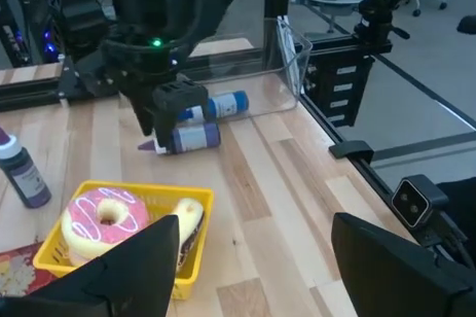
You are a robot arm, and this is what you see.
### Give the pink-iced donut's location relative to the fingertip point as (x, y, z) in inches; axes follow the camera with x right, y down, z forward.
(-5.4, 1.0, 9.1)

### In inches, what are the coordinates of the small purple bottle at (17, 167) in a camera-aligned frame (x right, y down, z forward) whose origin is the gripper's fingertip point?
(-10.2, -0.9, 11.0)

